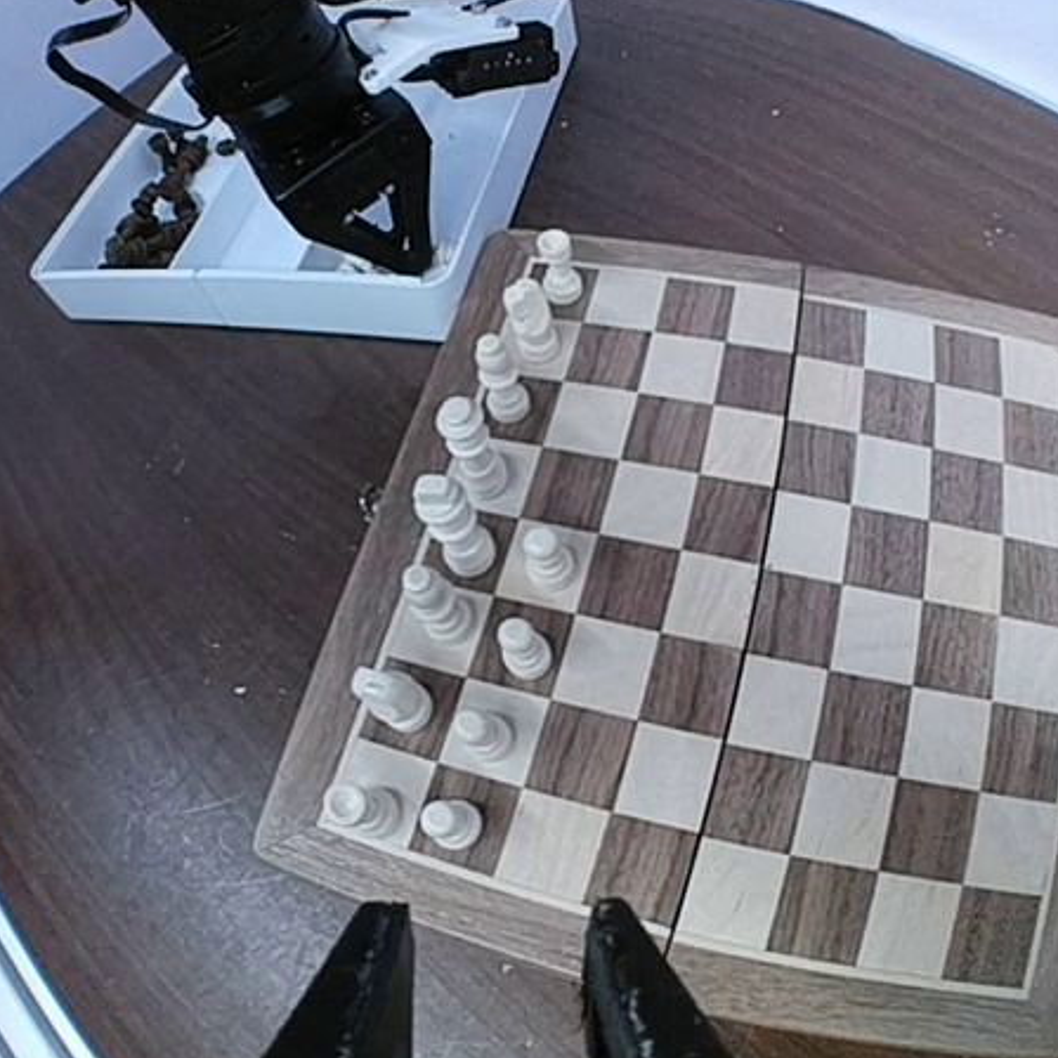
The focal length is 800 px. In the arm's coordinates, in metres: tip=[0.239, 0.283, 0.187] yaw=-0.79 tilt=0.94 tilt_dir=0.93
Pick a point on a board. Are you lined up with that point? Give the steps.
Board: at (823, 726)
Going straight down, the gripper lands at: (601, 924)
Error right in the image ≈ 0.076 m
Error up in the image ≈ 0.056 m
Image right, in the arm's axes = (cos(yaw), sin(yaw)) = (cos(-0.79), sin(-0.79)) = (0.704, -0.710)
Image up, in the arm's axes = (-sin(yaw), cos(yaw)) = (0.710, 0.704)
Move = error right × image right + error up × image up = 0.076 × (0.704, -0.710) + 0.056 × (0.710, 0.704) = (0.093, -0.015) m
Target = tip + move = (0.239, 0.283) + (0.093, -0.015) = (0.332, 0.268) m
Length of the move = √(0.093² + (-0.015)²) = 0.094 m
Lined up (within 0.02 m)? 0.094 ≥ 0.02, so no
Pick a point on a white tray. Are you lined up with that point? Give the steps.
White tray: at (260, 249)
Going straight down, the gripper lands at: (601, 924)
Error right in the image ≈ -0.160 m
Error up in the image ≈ 0.339 m
Image right, in the arm's axes = (cos(yaw), sin(yaw)) = (cos(-0.79), sin(-0.79)) = (0.704, -0.710)
Image up, in the arm's axes = (-sin(yaw), cos(yaw)) = (0.710, 0.704)
Move = error right × image right + error up × image up = -0.160 × (0.704, -0.710) + 0.339 × (0.710, 0.704) = (0.128, 0.352) m
Target = tip + move = (0.239, 0.283) + (0.128, 0.352) = (0.367, 0.635) m
Length of the move = √(0.128² + 0.352²) = 0.375 m
Lined up (within 0.02 m)? 0.375 ≥ 0.02, so no
